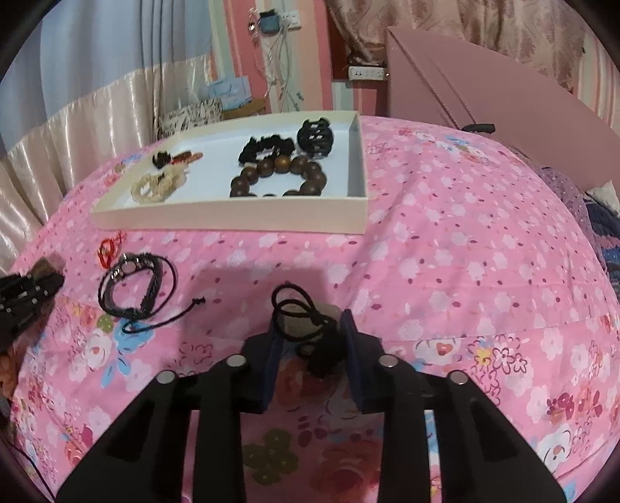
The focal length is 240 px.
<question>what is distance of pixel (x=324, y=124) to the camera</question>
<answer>Around 9.5 inches.</answer>
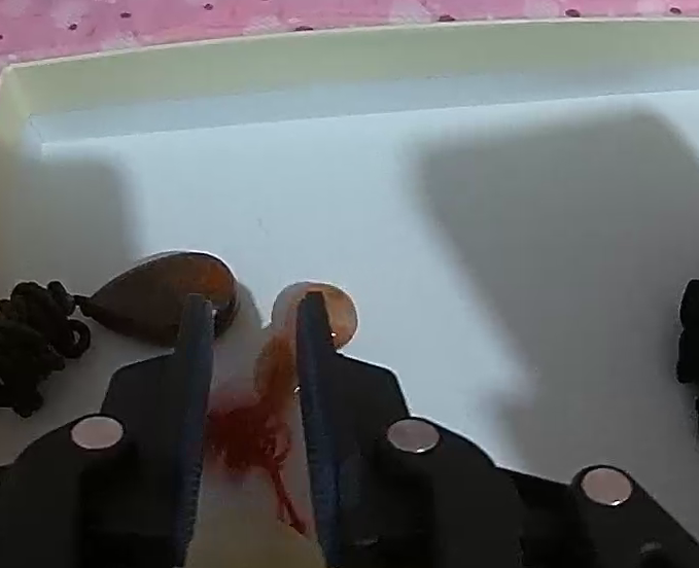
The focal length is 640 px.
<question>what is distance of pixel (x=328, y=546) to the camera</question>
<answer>Around 2.9 inches.</answer>
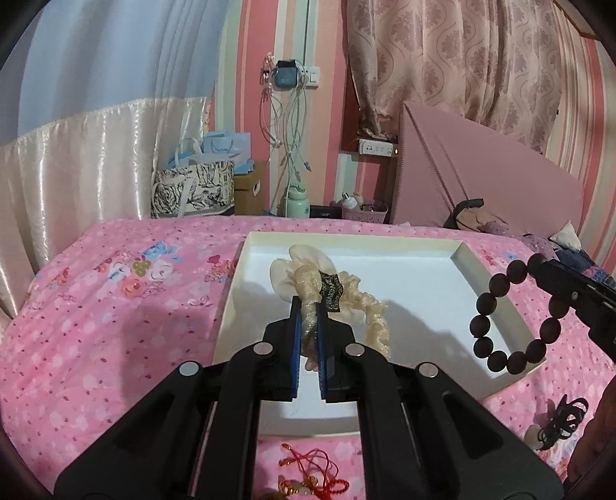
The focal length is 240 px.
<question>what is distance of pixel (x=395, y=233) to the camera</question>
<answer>Around 14.7 inches.</answer>
